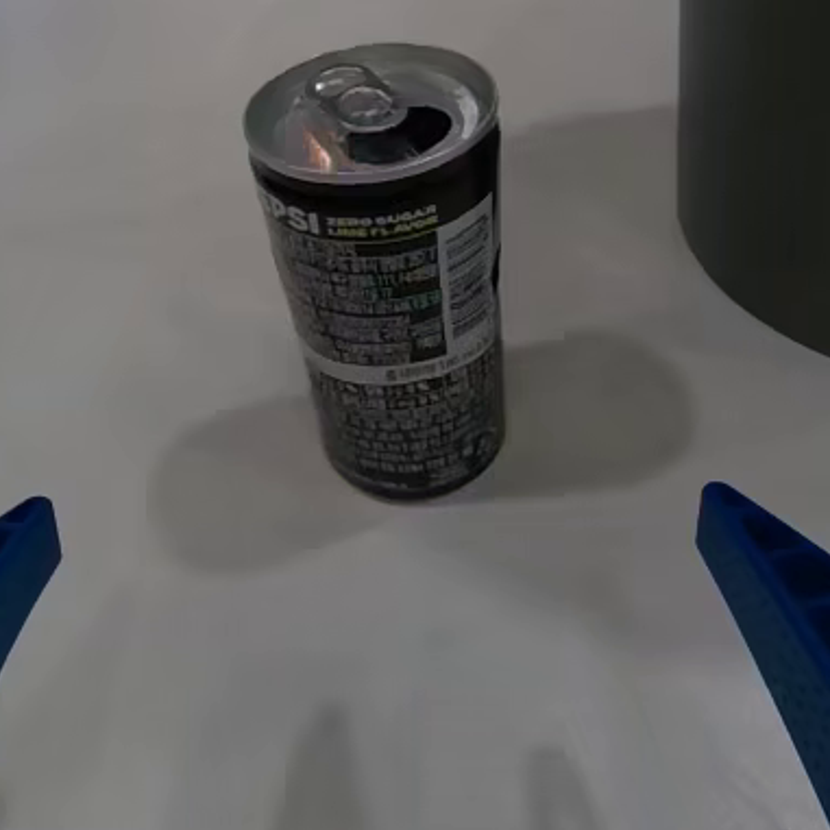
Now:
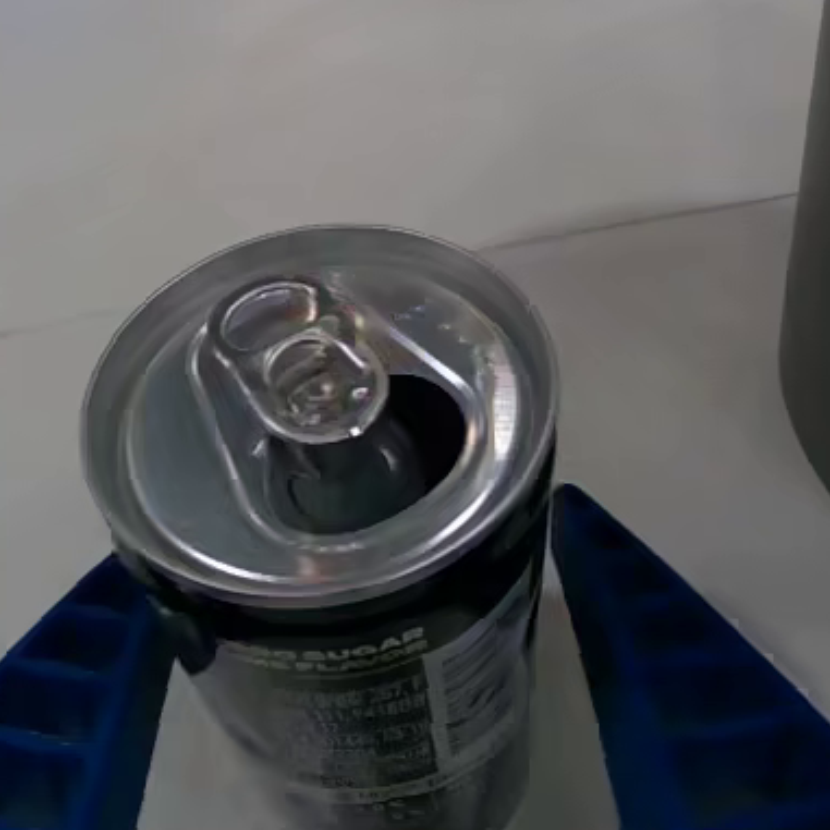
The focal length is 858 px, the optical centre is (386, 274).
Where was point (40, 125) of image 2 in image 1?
[88, 82]
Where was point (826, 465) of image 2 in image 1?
[704, 256]
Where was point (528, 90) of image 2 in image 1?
[485, 40]
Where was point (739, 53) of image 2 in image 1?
[649, 7]
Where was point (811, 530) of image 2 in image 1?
[694, 298]
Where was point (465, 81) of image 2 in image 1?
[434, 36]
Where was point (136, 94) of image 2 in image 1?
[165, 57]
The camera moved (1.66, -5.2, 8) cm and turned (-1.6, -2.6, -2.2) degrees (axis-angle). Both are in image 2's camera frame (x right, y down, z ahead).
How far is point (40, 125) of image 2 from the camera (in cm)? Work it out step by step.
Match in image 1: (88, 82)
Lens distortion: small
Corrected for the turn = (88, 82) rotated by (1.6, 2.6, 2.2) degrees = (137, 49)
Parallax in x = 137 − 40 = 97 px
Pixels from centre = 137 − 386 = -249 px
Depth = (focal length × move right − pixels from centre × move ahead) / parallax = (858 × 1.66 − (-249) × 8) / 97 = (1424.28 − (-1992)) / 97 = 3416.28 / 97 = 35.2 cm
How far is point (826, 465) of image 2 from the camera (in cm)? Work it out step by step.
Match in image 1: (704, 256)
Lens distortion: small
Corrected for the turn = (704, 256) rotated by (1.6, 2.6, 2.2) degrees = (750, 245)
Parallax in y = 245 − 465 = -220 px
Pixels from centre = 245 − 274 = -29 px
Depth = (focal length × move down − pixels from centre × move ahead) / parallax = (858 × (-5.2) − (-29) × 8) / (-220) = (-4461.6 − (-232)) / (-220) = -4229.6 / (-220) = 19.2 cm
